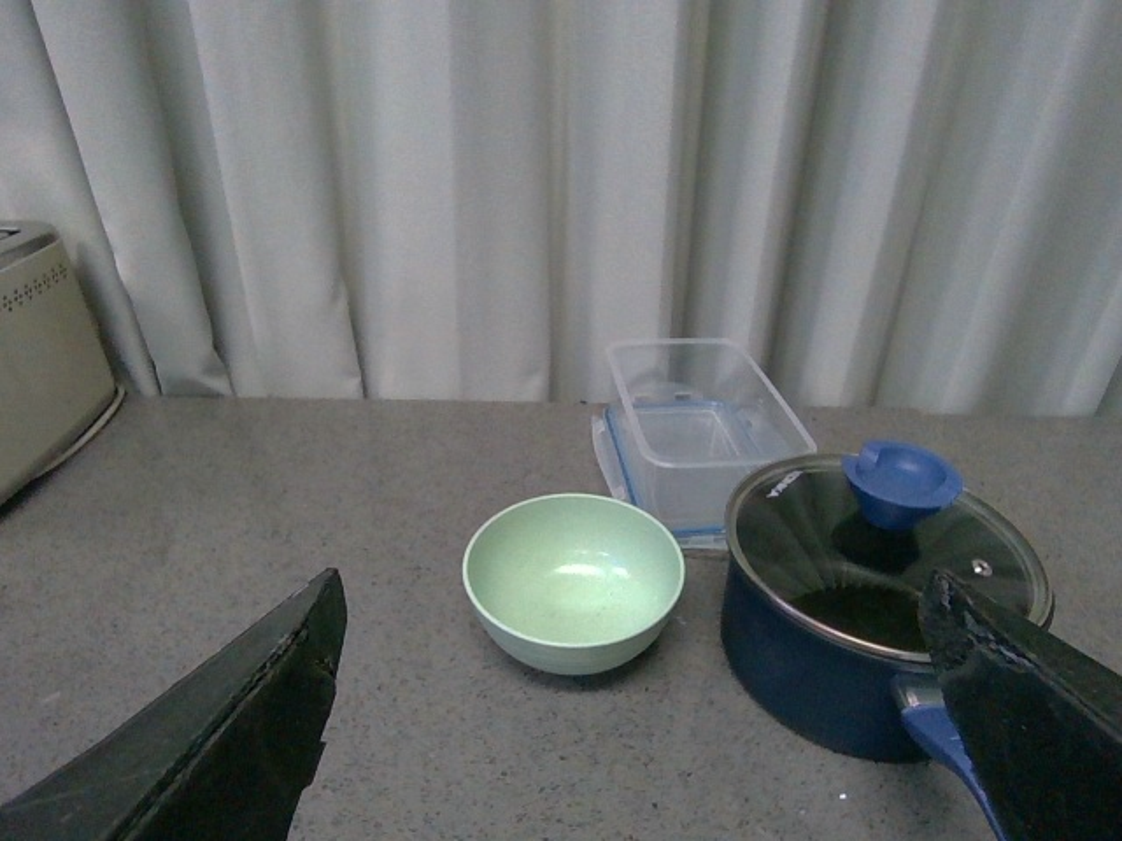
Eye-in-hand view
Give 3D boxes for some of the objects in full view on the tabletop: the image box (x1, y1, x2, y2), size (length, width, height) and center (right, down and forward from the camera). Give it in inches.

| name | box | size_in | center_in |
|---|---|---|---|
| light green bowl | [463, 494, 684, 675] | [5.1, 5.1, 2.3] | [0.4, 4.4, 17.2] |

